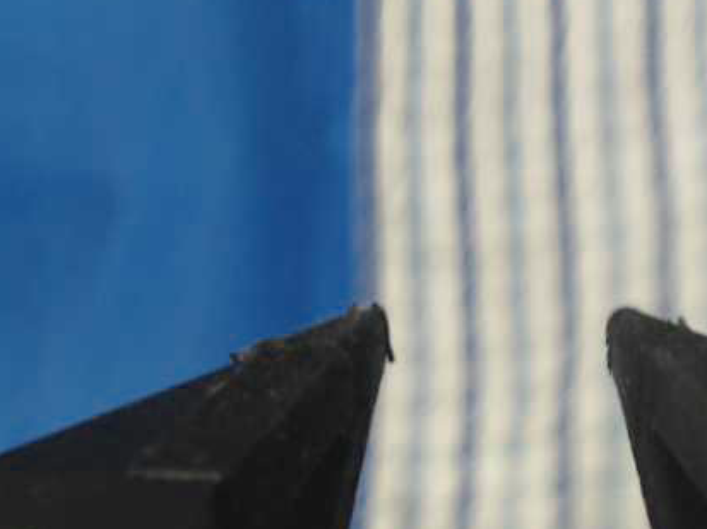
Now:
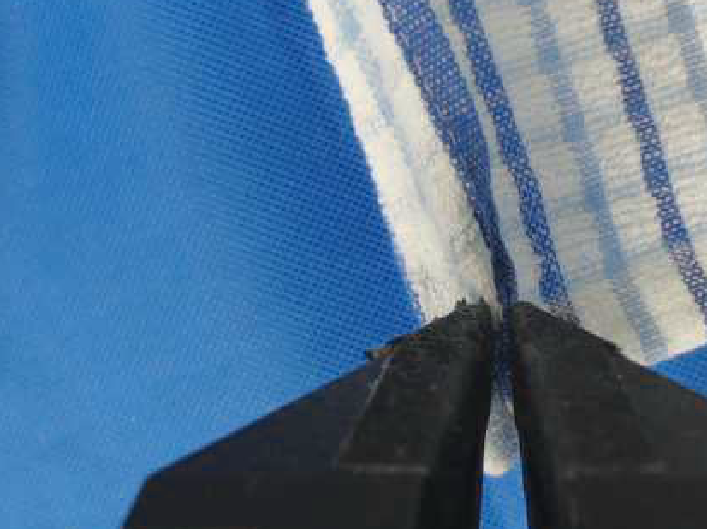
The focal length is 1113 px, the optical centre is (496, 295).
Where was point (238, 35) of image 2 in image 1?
[286, 251]
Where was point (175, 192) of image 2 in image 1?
[202, 341]
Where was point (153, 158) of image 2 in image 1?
[197, 313]
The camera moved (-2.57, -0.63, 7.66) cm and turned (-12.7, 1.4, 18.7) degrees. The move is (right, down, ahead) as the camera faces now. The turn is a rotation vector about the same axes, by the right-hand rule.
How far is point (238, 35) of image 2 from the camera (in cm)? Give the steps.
In image 1: (286, 251)
Lens distortion: small
Corrected for the turn = (286, 251) rotated by (12.7, -1.4, -18.7) degrees = (208, 79)
Disparity in y = 79 − 35 = 44 px
Pixels from centre = 79 − 295 = -216 px
Depth = (focal length × move down − pixels from centre × move ahead) ÷ disparity = (1113 × (-0.63) − (-216) × 7.66) ÷ 44 = (-701.19 − (-1654.56)) ÷ 44 = 953.37 ÷ 44 = 21.7 cm
